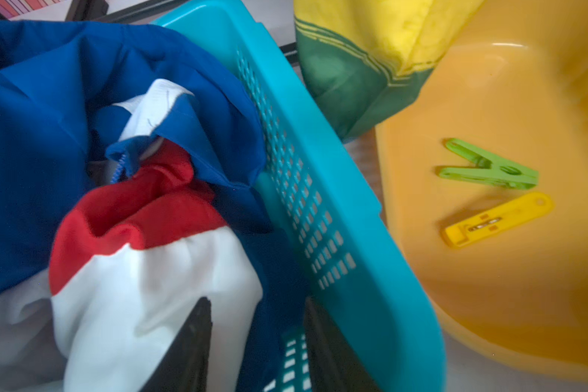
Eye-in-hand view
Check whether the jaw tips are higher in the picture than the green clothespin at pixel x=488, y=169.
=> no
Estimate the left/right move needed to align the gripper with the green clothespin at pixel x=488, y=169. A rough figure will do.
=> 170 millimetres right
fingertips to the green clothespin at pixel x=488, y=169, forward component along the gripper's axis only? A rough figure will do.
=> 104 millimetres
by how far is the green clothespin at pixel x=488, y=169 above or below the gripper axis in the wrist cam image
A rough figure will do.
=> 3 millimetres up
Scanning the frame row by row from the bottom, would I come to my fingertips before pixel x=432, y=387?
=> no
